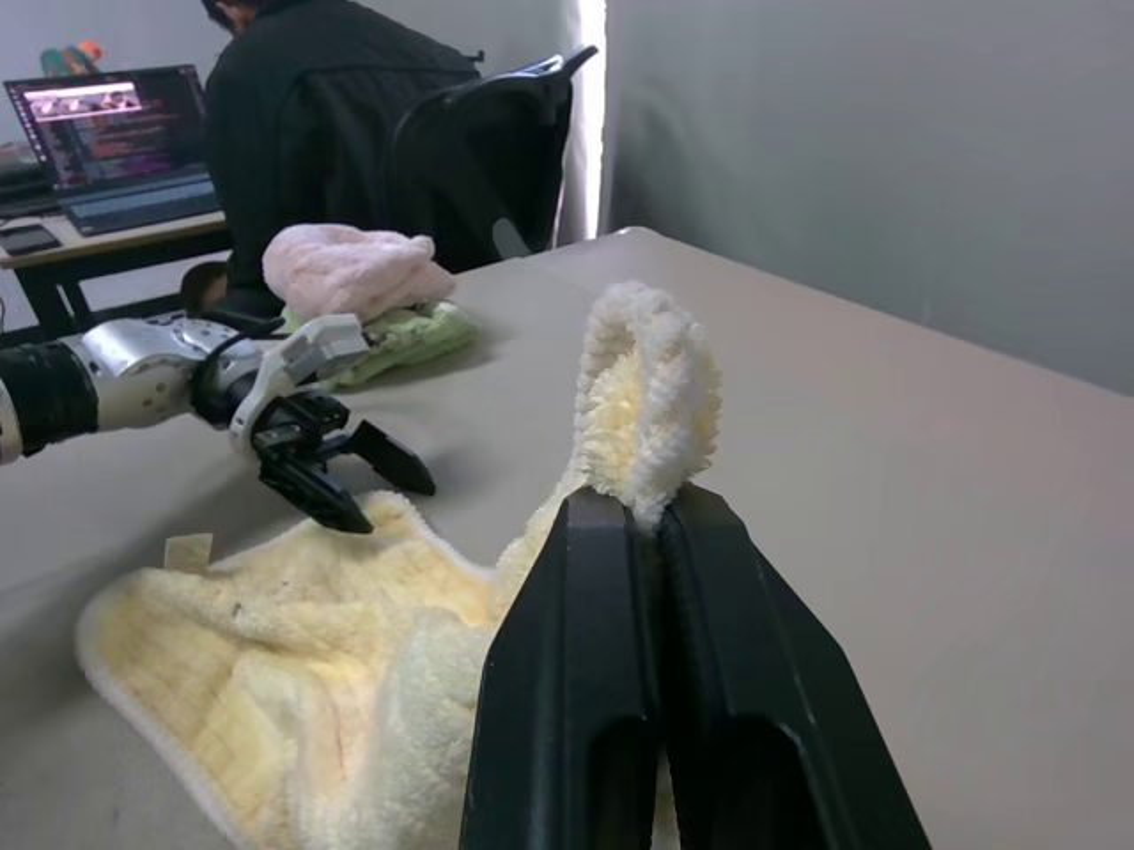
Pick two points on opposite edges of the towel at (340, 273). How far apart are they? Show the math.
Real span ≈ 16.6 cm
Edge pixels: (264, 271), (452, 277)
Span in the image = sqrt((452 - 264)^2 + (277 - 271)^2) = 188 px
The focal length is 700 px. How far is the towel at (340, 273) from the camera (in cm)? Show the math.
Distance = focal length * real span / span in the image = 700 * 16.6 / 188 = 61.8 cm
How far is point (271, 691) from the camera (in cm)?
32.6
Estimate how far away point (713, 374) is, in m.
0.088
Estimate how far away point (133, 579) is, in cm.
39.3
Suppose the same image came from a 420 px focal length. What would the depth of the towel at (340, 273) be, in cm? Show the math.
Distance = focal length * real span / span in the image = 420 * 16.6 / 188 = 37.1 cm
